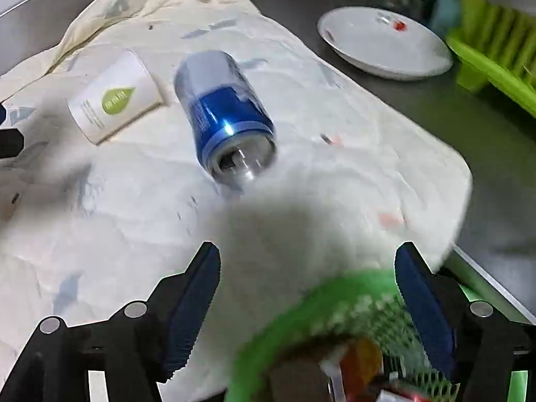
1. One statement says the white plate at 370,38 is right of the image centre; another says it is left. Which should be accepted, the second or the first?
the first
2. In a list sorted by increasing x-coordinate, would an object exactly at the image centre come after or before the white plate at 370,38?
before
